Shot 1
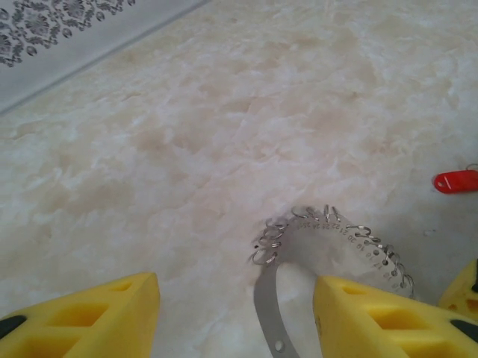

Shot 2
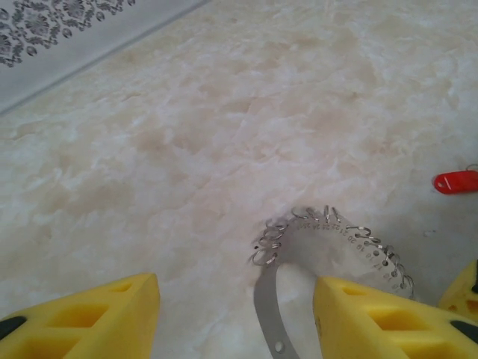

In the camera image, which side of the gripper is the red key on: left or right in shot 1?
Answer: right
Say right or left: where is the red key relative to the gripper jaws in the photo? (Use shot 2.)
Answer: right
